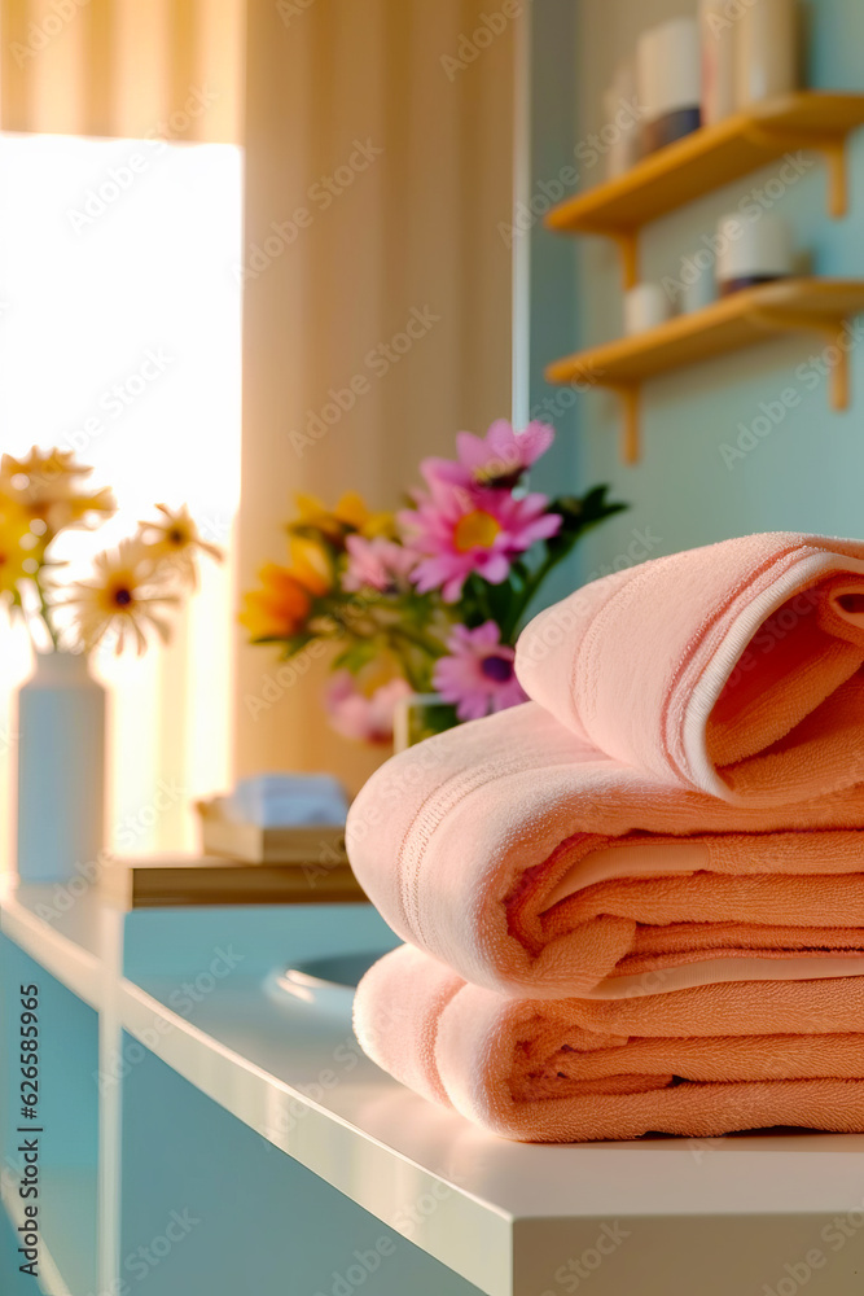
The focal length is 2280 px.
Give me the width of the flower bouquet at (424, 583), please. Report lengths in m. 0.297 meters.
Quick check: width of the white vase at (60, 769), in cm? 7.7 centimeters.
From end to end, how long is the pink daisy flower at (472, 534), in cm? 11.5 centimeters.
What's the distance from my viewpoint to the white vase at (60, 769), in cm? 205.4 centimeters.
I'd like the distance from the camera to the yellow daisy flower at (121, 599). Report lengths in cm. 203.7 centimeters.
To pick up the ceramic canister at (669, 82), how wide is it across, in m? 0.071 meters.
